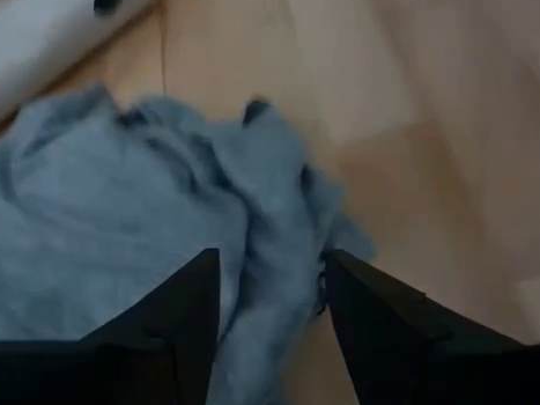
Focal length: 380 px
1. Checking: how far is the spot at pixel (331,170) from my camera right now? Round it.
Close to 18 centimeters.
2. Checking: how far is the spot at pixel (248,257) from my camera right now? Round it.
Close to 14 centimeters.
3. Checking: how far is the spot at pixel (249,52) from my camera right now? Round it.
Close to 23 centimeters.
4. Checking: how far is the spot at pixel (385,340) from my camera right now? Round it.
Close to 7 centimeters.
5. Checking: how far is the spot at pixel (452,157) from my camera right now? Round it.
Close to 17 centimeters.
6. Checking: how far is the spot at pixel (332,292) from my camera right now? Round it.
Close to 10 centimeters.
